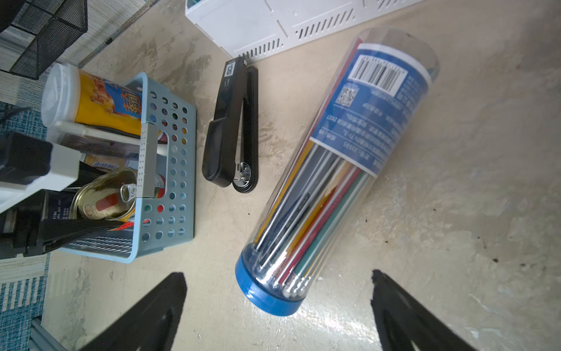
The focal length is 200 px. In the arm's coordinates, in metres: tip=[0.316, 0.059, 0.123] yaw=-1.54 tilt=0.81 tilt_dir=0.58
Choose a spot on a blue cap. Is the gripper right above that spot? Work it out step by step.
Blue cap: at (277, 306)
Spot straight below the gripper: (319, 260)
Offset right in the image ~ -0.031 m
Offset up in the image ~ -0.032 m
Image right, in the arm's axes = (cos(yaw), sin(yaw)) = (cos(-1.54), sin(-1.54)) = (0.031, -1.000)
Image up, in the arm's axes = (-sin(yaw), cos(yaw)) = (1.000, 0.031)
Move = offset right * image right + offset up * image up = -0.031 * (0.031, -1.000) + (-0.032) * (1.000, 0.031) = (-0.033, 0.030) m
Goal = tip + move = (0.316, 0.059) + (-0.033, 0.030) = (0.283, 0.089) m
Distance to move = sqrt((-0.033)**2 + 0.030**2) = 0.045 m
Lined up (within 0.02 m)? 0.045 >= 0.02, so no
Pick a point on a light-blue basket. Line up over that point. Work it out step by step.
Light-blue basket: at (168, 115)
Spot straight below the gripper: (319, 260)
Offset right in the image ~ -0.199 m
Offset up in the image ~ 0.154 m
Image right, in the arm's axes = (cos(yaw), sin(yaw)) = (cos(-1.54), sin(-1.54)) = (0.031, -1.000)
Image up, in the arm's axes = (-sin(yaw), cos(yaw)) = (1.000, 0.031)
Move = offset right * image right + offset up * image up = -0.199 * (0.031, -1.000) + 0.154 * (1.000, 0.031) = (0.148, 0.204) m
Goal = tip + move = (0.316, 0.059) + (0.148, 0.204) = (0.464, 0.263) m
Distance to move = sqrt(0.148**2 + 0.204**2) = 0.252 m
Lined up to begin with (within 0.02 m)? 0.252 >= 0.02, so no
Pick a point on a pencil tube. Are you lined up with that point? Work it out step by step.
Pencil tube: at (384, 76)
Spot straight below the gripper: (319, 260)
Offset right in the image ~ 0.055 m
Offset up in the image ~ 0.113 m
Image right, in the arm's axes = (cos(yaw), sin(yaw)) = (cos(-1.54), sin(-1.54)) = (0.031, -1.000)
Image up, in the arm's axes = (-sin(yaw), cos(yaw)) = (1.000, 0.031)
Move = offset right * image right + offset up * image up = 0.055 * (0.031, -1.000) + 0.113 * (1.000, 0.031) = (0.115, -0.051) m
Goal = tip + move = (0.316, 0.059) + (0.115, -0.051) = (0.431, 0.008) m
Distance to move = sqrt(0.115**2 + (-0.051)**2) = 0.126 m
Lined up (within 0.02 m)? 0.126 >= 0.02, so no
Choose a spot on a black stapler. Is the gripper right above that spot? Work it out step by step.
Black stapler: at (230, 163)
Spot straight below the gripper: (319, 260)
Offset right in the image ~ -0.091 m
Offset up in the image ~ 0.081 m
Image right, in the arm's axes = (cos(yaw), sin(yaw)) = (cos(-1.54), sin(-1.54)) = (0.031, -1.000)
Image up, in the arm's axes = (-sin(yaw), cos(yaw)) = (1.000, 0.031)
Move = offset right * image right + offset up * image up = -0.091 * (0.031, -1.000) + 0.081 * (1.000, 0.031) = (0.078, 0.094) m
Goal = tip + move = (0.316, 0.059) + (0.078, 0.094) = (0.394, 0.153) m
Distance to move = sqrt(0.078**2 + 0.094**2) = 0.122 m
Lined up (within 0.02 m)? 0.122 >= 0.02, so no
